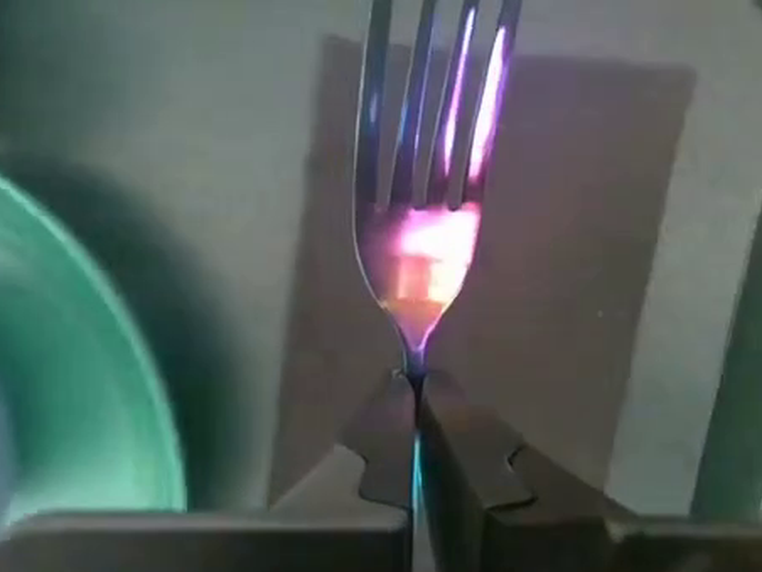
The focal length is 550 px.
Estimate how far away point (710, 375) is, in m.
0.164
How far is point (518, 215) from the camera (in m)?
0.170
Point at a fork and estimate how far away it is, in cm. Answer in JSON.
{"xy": [415, 228], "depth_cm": 10.6}
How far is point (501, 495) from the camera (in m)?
0.063
